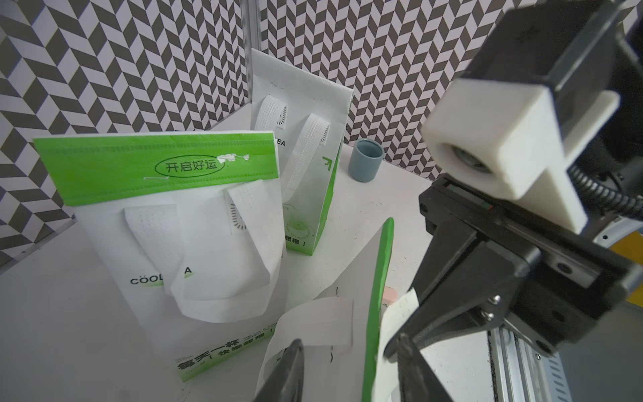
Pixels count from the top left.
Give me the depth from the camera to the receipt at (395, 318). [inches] 4.3 in.
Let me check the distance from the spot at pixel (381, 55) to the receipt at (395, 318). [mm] 595 mm.
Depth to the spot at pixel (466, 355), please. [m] 0.368 m.
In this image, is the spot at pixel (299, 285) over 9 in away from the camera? Yep.
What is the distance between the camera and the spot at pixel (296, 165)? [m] 0.285 m.
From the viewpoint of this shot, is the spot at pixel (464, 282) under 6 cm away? Nope.
